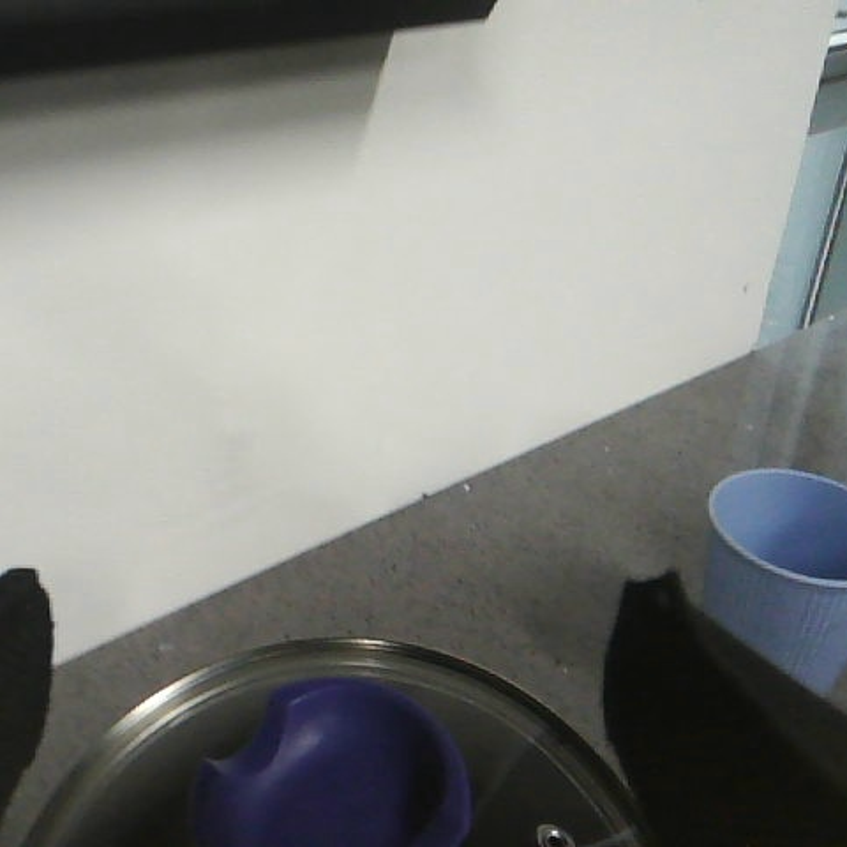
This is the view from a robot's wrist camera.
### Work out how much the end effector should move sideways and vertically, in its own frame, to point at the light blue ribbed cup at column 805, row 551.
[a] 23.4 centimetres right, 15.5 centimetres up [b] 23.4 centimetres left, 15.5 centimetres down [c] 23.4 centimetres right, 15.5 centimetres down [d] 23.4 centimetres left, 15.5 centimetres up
c

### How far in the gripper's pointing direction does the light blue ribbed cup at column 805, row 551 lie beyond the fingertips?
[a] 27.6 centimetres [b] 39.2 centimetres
a

